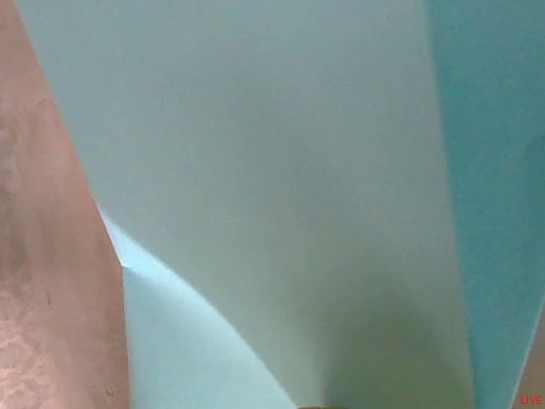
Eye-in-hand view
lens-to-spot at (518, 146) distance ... 0.06m.
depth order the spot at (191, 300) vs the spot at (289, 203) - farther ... The spot at (191, 300).
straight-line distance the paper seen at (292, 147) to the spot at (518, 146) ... 0.04m.
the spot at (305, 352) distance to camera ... 0.09m.
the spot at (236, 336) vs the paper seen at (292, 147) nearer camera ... The paper seen at (292, 147).
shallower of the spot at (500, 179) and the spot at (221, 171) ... The spot at (500, 179).
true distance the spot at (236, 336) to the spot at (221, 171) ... 0.03m.
